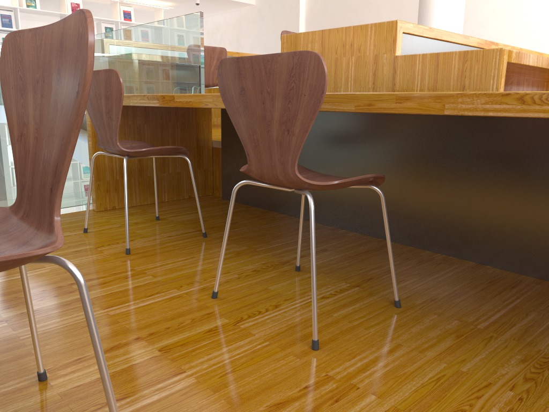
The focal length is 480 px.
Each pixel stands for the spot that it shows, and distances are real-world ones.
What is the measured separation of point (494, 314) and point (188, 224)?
1.42 meters

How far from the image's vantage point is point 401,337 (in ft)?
3.97

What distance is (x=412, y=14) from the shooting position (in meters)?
6.65

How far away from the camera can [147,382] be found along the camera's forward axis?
1003mm

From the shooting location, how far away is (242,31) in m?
9.11

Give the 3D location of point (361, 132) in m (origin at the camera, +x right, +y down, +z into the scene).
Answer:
(0.38, -0.32, 2.09)

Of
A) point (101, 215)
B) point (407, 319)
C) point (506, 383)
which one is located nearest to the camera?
point (506, 383)

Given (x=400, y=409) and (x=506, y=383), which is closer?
(x=400, y=409)

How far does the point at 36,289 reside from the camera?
148cm

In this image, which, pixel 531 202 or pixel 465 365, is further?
pixel 531 202

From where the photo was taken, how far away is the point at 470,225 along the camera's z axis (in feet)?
5.85

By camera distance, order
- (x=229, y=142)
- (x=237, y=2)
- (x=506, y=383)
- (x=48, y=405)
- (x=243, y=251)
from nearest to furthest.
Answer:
(x=48, y=405) → (x=506, y=383) → (x=243, y=251) → (x=229, y=142) → (x=237, y=2)

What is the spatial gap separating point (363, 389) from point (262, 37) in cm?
847

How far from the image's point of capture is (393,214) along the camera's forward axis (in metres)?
2.03

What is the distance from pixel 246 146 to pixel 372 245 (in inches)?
36.1

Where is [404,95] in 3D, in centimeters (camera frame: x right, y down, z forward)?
(30, -26, 111)

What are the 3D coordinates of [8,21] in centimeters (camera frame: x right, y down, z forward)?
(-403, -279, 720)

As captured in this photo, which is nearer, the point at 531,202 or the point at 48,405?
the point at 48,405

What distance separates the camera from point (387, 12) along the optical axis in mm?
6931

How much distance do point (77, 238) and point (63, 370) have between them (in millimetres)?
1079

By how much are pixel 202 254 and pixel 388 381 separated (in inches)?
39.2

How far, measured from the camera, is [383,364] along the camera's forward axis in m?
1.08

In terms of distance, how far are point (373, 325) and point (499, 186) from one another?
0.78m
